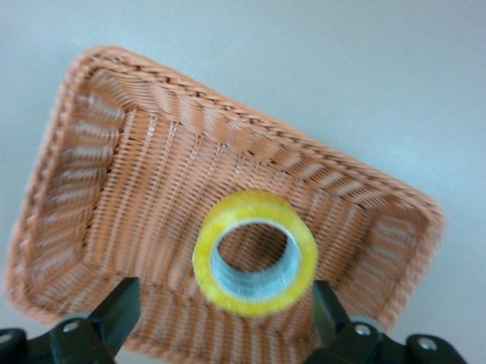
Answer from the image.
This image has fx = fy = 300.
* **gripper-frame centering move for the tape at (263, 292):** 28 mm to the right; 53 mm down.
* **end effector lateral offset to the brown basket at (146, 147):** 86 mm to the left.
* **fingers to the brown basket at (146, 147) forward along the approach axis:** 130 mm.
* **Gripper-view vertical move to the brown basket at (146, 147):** Up.
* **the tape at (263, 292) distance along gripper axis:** 117 mm.
